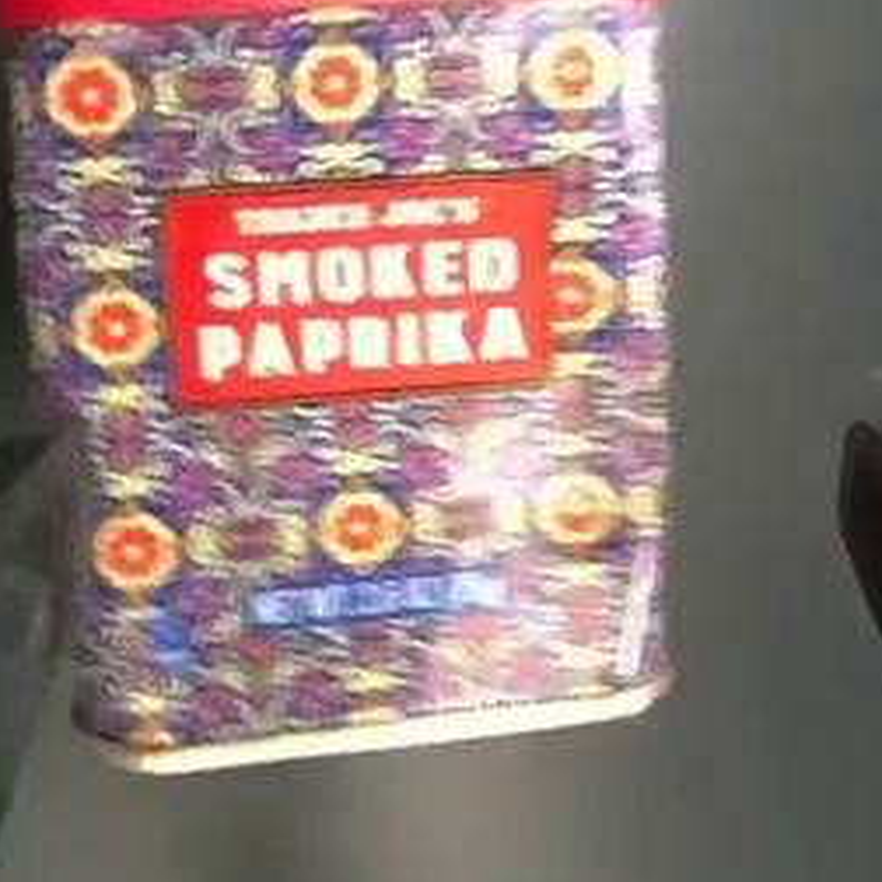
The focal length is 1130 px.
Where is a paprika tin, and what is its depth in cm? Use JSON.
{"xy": [344, 211], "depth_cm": 10.0}
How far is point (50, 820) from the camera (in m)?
0.162
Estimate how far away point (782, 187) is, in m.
0.161
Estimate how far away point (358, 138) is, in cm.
9.9
